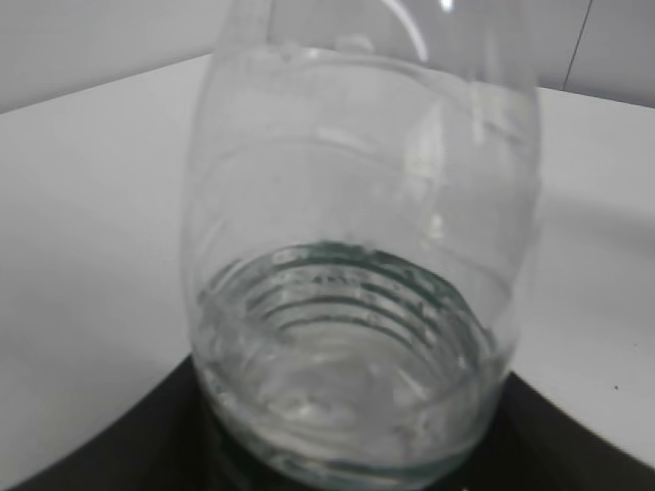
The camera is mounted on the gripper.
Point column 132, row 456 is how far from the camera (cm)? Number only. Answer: 7.4
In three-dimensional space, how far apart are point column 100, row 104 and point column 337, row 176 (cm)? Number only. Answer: 21.8
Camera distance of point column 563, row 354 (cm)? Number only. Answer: 20.0
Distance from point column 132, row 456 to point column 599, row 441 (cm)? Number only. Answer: 7.0
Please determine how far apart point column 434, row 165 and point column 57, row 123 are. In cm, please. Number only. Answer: 27.2
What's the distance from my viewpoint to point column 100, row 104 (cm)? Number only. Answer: 40.7
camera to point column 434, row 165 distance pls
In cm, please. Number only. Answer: 34.5
